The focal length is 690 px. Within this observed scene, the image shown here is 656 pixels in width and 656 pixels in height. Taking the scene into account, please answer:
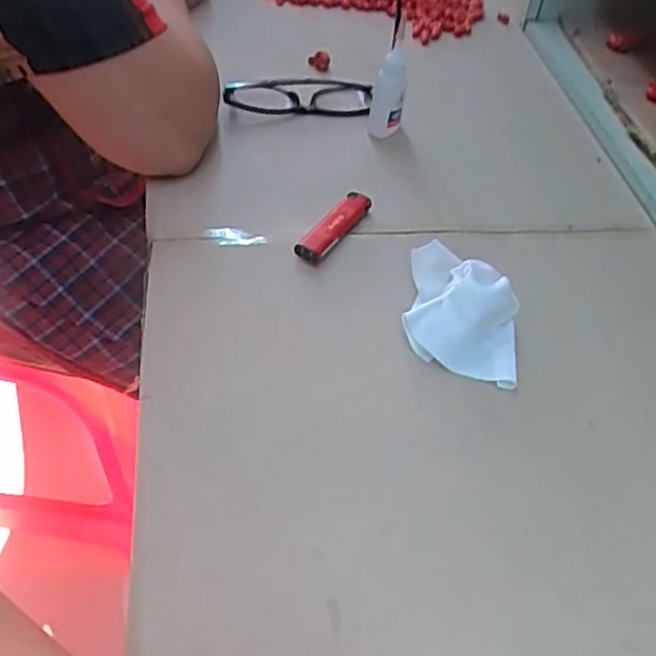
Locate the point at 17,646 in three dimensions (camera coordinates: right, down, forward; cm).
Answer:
(-11.3, 11.6, 25.2)

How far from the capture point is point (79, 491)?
970mm

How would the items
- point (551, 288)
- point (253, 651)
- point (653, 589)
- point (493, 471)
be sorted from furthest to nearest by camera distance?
point (551, 288) > point (493, 471) > point (653, 589) > point (253, 651)

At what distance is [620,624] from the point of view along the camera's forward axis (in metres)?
0.307

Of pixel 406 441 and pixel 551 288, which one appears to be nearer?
pixel 406 441

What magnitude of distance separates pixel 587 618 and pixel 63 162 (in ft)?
1.747

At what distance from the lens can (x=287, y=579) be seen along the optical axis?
1.013 ft

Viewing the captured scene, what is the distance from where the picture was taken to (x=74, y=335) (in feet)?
2.034

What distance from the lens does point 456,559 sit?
32.4 cm

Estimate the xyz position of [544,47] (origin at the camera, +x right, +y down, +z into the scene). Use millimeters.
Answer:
(214, -277, 682)

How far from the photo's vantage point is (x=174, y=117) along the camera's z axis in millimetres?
481

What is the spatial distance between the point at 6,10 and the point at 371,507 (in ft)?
1.238

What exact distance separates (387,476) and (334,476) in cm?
2.7

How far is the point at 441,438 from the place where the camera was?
366 mm

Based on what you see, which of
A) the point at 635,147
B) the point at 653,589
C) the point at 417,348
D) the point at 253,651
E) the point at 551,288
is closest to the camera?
the point at 253,651

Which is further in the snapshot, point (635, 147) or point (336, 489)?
point (635, 147)

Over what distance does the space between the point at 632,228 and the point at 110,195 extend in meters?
0.458

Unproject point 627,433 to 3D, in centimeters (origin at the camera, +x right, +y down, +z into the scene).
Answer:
(16.5, 5.8, 37.9)

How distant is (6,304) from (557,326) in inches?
18.04

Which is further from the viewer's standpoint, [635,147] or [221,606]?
[635,147]

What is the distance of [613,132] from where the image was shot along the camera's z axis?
57.1 centimetres

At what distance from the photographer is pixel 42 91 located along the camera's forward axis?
1.505ft
